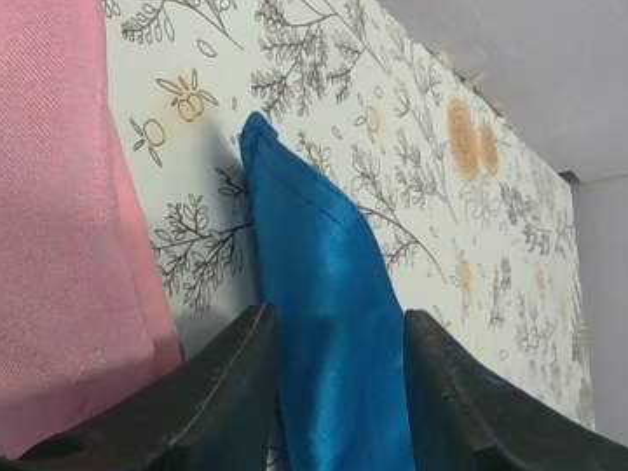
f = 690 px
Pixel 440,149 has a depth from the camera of 29.1 cm.
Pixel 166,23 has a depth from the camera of 15.2 cm.
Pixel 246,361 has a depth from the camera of 11.5 cm.
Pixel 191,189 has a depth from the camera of 15.2 cm.
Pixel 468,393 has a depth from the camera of 9.4 cm.
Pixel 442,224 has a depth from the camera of 28.2 cm.
